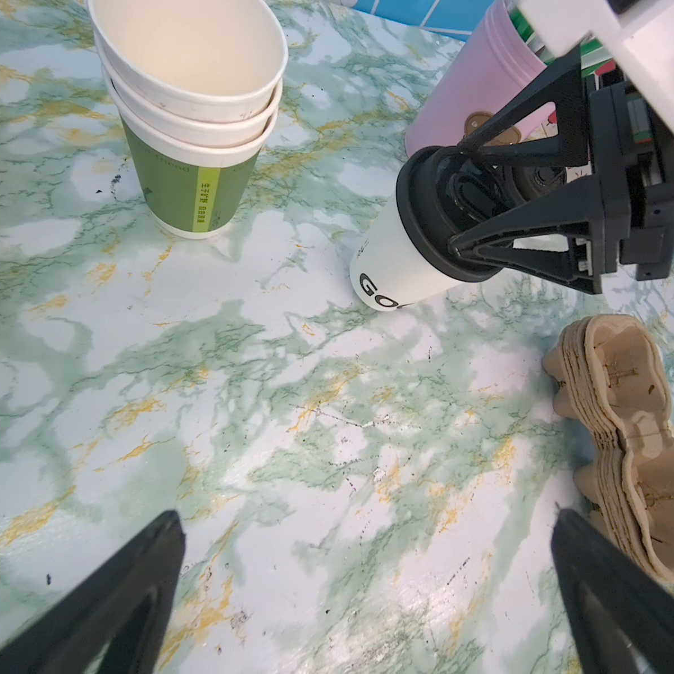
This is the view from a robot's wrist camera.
Give me the position of the paper cup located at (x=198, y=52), taking the gripper's closed fingertip point as the reference, in meters along the camera axes (x right, y up, z backward). (-0.098, 0.201, -0.133)
Describe the black lid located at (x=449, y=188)'s position with the gripper's fingertips as the reference point: three values x, y, z in meters, camera axes x right, y up, z backward. (0.054, 0.122, -0.131)
